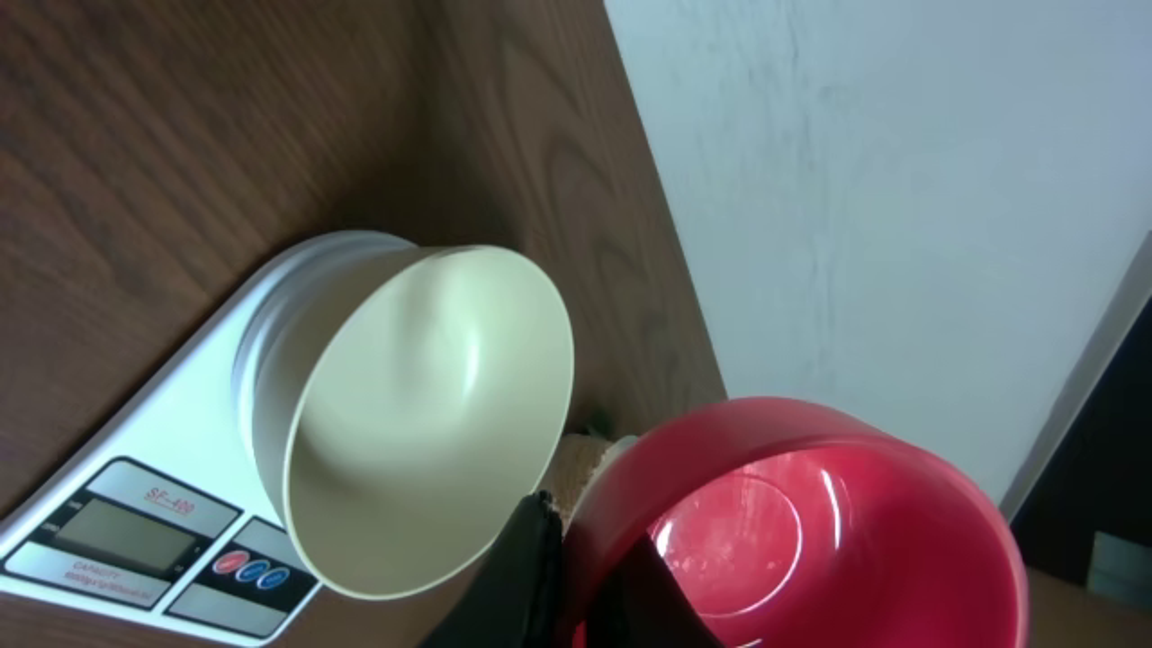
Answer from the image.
direct distance the scale at x=146, y=540–the display at x=105, y=530 ... 0.018 meters
the display estimated length ... 0.047 meters
